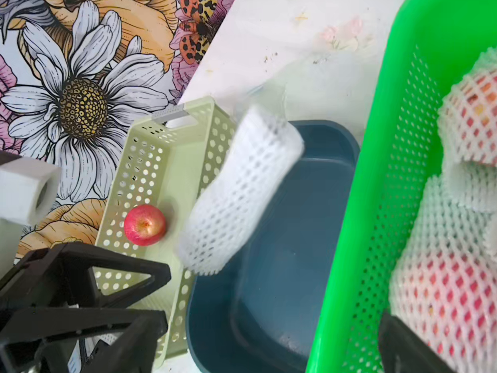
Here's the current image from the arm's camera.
The single bare apple is approximately 62 millimetres in width.
The straight-line distance between the single bare apple at (146,224) and the pale green basket at (148,156) is 125 millimetres.
In camera coordinates, the pale green basket has a depth of 482 millimetres.
